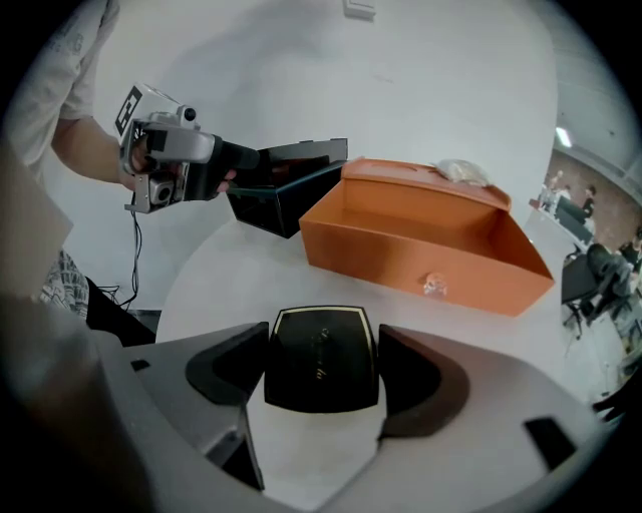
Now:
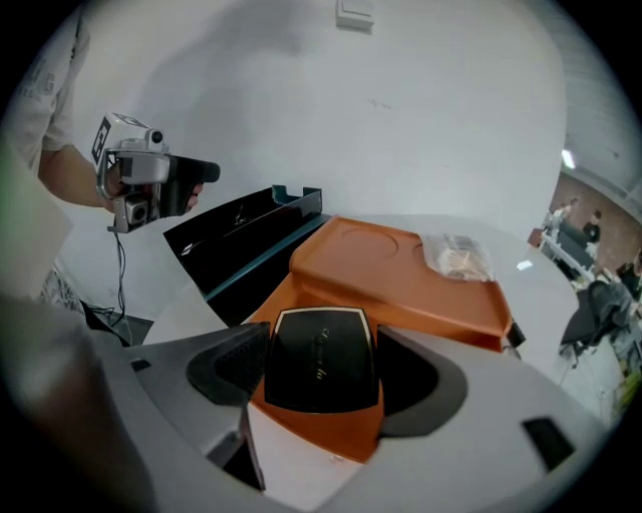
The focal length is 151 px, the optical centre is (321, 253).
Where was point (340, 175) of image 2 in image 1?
[355, 137]
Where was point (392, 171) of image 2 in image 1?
[398, 135]
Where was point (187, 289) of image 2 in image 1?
[227, 226]
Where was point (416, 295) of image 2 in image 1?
[440, 185]
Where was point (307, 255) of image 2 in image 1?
[353, 171]
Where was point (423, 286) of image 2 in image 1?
[443, 183]
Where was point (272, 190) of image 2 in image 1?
[300, 146]
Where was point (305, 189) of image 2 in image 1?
[333, 141]
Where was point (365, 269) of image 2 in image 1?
[399, 175]
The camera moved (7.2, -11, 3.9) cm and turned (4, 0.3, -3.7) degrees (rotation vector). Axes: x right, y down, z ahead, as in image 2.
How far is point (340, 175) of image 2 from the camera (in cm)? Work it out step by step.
Same point in image 1: (355, 137)
Lens distortion: too large to triangulate
Depth by eye ≈ 37.9 cm
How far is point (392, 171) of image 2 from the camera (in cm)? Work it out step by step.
Same point in image 1: (398, 135)
Lens distortion: too large to triangulate
Depth by eye ≈ 38.0 cm
